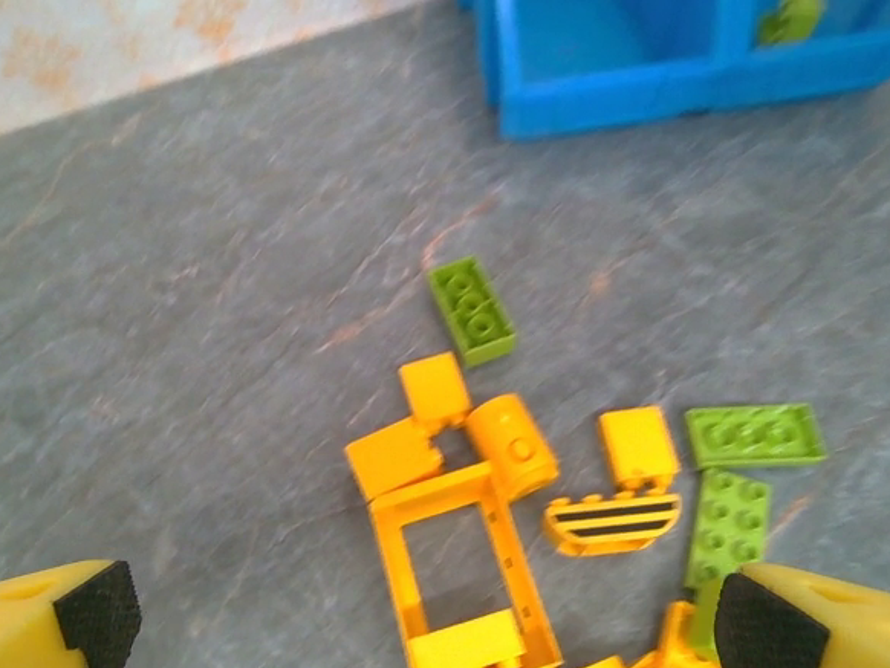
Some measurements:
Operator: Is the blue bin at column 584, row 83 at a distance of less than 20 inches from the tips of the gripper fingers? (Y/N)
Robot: Y.
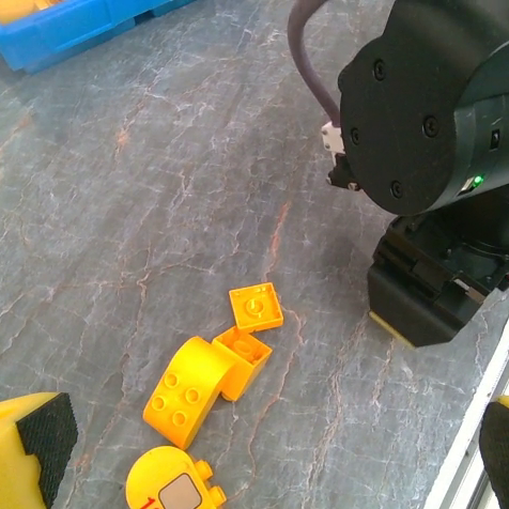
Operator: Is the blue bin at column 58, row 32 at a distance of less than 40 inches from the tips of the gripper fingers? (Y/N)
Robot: Y.
